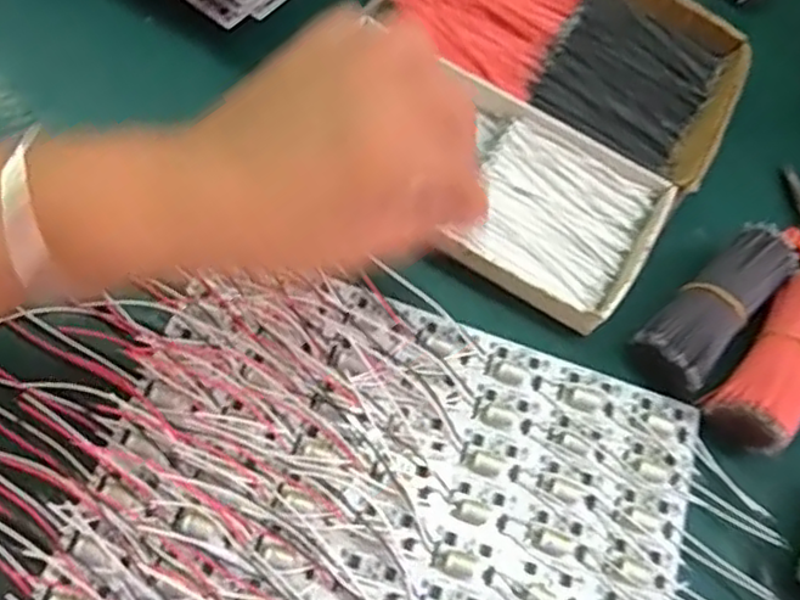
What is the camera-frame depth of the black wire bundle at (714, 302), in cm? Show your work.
Edge pixels: (774, 226), (649, 384)
Physical size parallel to the image plane ≈ 9.4 cm
Size in the image = √((774 - 649)² + (384 - 226)²) = 201 px
Focal length ≈ 750 px
Distance = focal length × physical size / size in the image = 750 × 9.4 / 201 = 35.1 cm
